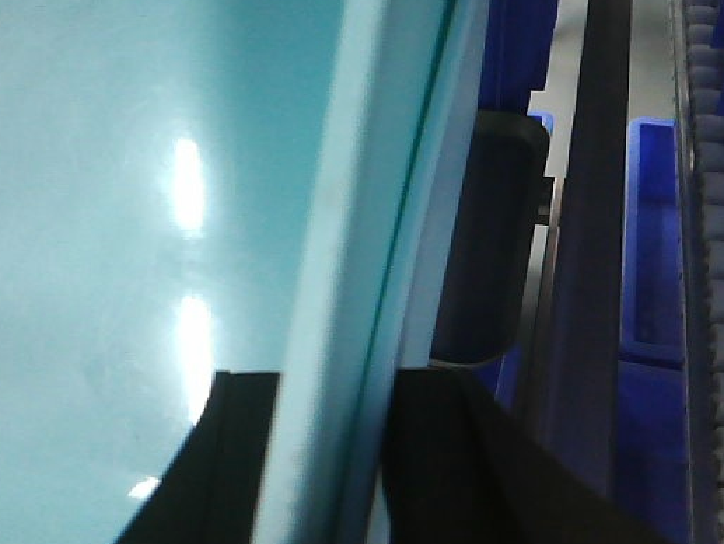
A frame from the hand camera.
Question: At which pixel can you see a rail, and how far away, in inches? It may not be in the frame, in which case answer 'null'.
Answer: (597,194), 17.4 inches

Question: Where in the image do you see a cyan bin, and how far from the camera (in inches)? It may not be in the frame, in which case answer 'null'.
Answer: (101,167), 7.5 inches

